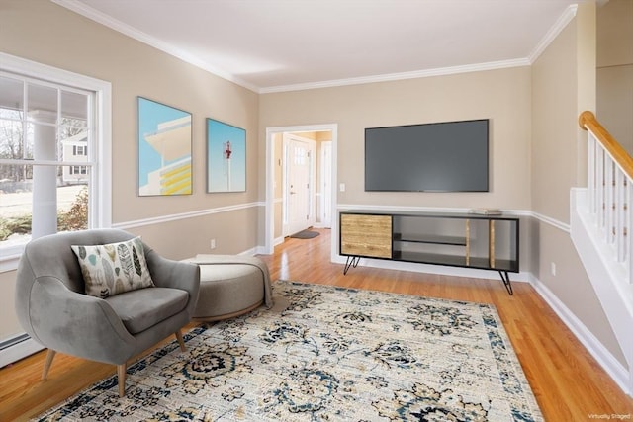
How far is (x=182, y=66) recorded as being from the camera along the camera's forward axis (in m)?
3.84

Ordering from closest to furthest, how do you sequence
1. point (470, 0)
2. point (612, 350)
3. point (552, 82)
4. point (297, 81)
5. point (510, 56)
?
point (612, 350)
point (470, 0)
point (552, 82)
point (510, 56)
point (297, 81)

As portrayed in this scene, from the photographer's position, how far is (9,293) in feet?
7.79

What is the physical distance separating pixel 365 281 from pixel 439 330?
1464 millimetres

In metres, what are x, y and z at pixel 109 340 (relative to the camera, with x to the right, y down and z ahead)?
(-1.08, 0.68, 1.79)

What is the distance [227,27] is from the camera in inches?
126

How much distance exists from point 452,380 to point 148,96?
3547 millimetres

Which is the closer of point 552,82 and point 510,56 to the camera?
point 552,82

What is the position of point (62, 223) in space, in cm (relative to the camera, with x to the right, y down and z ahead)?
(-204, 10, 275)

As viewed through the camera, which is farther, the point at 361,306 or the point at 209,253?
the point at 209,253

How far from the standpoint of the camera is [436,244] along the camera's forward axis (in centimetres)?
438

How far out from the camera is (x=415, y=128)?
446 centimetres

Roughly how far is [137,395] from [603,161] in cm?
338

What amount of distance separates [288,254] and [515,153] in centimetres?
349

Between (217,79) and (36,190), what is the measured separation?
100 inches

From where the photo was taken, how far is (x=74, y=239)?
224cm

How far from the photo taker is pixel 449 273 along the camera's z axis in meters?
4.41

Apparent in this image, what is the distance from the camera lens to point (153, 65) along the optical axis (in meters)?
3.46

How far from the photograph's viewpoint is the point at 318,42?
3.56m

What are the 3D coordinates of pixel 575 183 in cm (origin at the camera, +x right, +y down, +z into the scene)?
(207, -22, 274)

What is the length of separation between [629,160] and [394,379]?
1.89 m

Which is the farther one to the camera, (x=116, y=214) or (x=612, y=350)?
(x=116, y=214)

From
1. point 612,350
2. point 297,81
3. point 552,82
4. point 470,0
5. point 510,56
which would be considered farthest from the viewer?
point 297,81
